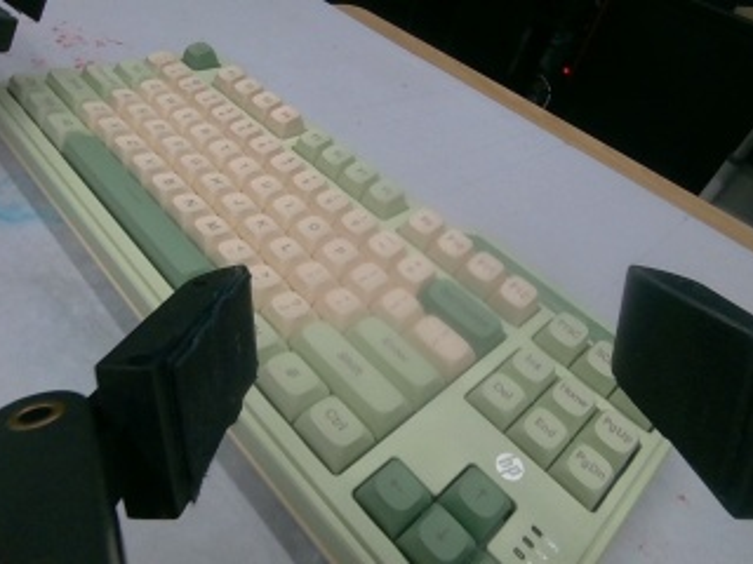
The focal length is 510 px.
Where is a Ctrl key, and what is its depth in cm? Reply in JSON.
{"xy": [335, 433], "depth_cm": 16.5}
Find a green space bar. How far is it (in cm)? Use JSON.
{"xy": [177, 259], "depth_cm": 20.5}
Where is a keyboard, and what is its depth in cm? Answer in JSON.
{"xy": [445, 438], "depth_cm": 17.9}
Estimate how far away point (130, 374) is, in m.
0.06
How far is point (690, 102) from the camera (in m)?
1.52
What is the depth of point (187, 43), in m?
0.43
